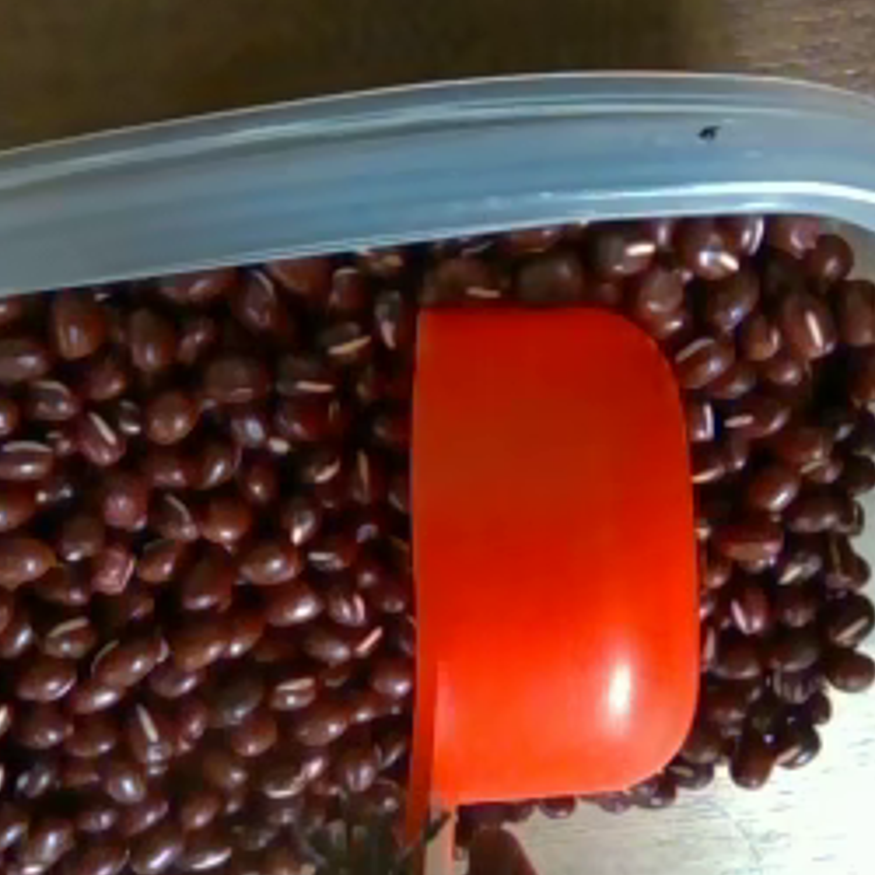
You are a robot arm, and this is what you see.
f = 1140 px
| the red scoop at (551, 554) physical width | 2.8 centimeters. |
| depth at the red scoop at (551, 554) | 11.3 centimeters. |
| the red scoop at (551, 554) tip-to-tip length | 5.0 centimeters. |
